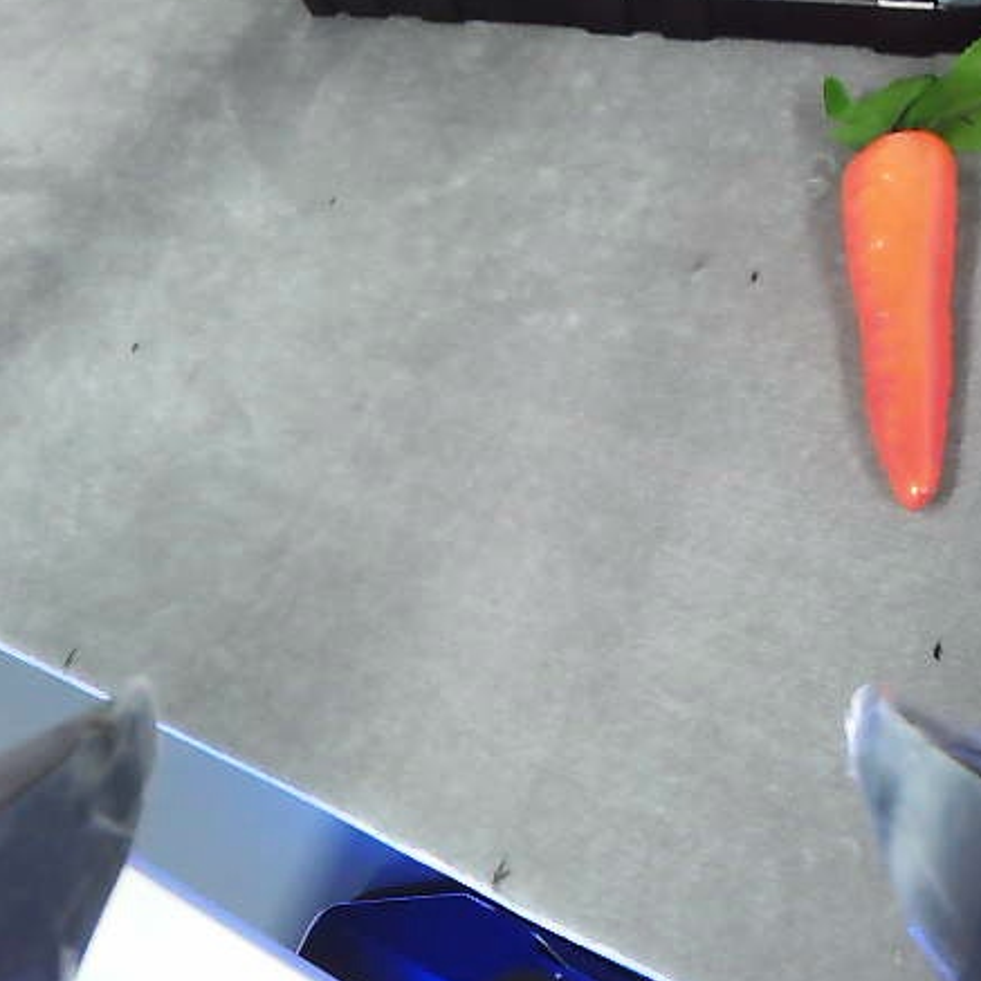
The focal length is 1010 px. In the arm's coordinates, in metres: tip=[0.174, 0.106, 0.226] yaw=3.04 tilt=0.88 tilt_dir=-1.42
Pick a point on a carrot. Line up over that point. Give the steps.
Carrot: at (905, 129)
Spot straight below the gripper: (704, 907)
Offset right in the picture ≈ 0.101 m
Offset up in the picture ≈ 0.265 m
Picture right, in the arm's axes = (cos(yaw), sin(yaw)) = (cos(3.04), sin(3.04)) = (-0.995, 0.101)
Picture up, in the arm's axes = (-sin(yaw), cos(yaw)) = (-0.101, -0.995)
Move = offset right × picture right + offset up × picture up = 0.101 × (-0.995, 0.101) + 0.265 × (-0.101, -0.995) = (-0.127, -0.253) m
Target = tip + move = (0.174, 0.106) + (-0.127, -0.253) = (0.047, -0.147) m
Length of the move = √((-0.127)² + (-0.253)²) = 0.283 m
Lined up already (within 0.02 m)? 0.283 ≥ 0.02, so no
